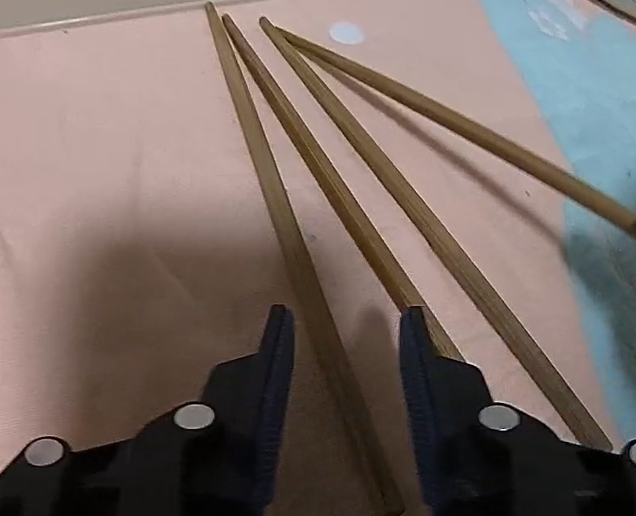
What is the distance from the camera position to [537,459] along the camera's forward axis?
0.069 meters

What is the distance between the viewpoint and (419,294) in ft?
0.515

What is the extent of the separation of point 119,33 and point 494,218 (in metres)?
0.189

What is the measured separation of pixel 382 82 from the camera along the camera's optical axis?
21.0 centimetres

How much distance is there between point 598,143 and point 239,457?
0.239m

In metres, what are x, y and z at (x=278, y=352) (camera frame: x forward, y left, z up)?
(0.102, 0.008, -0.019)

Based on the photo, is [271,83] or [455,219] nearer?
[455,219]

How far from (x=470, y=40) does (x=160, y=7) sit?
176 millimetres

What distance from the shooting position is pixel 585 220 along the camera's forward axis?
0.638 ft

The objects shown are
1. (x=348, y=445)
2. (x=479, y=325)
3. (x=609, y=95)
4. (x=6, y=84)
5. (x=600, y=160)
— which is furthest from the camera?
(x=609, y=95)

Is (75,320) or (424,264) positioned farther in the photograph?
(424,264)

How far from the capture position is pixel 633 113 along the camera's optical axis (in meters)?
0.258

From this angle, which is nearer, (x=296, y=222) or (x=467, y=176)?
(x=296, y=222)

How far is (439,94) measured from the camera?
22.5 cm

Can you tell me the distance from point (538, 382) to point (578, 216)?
0.086 metres

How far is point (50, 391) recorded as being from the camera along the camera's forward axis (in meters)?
0.119

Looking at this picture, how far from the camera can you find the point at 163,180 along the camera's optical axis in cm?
16.6

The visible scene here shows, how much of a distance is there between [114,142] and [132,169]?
0.055 ft

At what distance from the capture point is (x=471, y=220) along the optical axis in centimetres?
18.1

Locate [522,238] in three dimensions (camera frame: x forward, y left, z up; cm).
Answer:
(18.1, -7.8, 0.6)

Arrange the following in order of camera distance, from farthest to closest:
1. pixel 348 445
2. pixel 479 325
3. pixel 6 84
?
pixel 6 84
pixel 479 325
pixel 348 445

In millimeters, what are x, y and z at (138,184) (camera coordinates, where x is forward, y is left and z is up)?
(163, 61, 24)

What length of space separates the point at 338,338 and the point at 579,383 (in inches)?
3.27
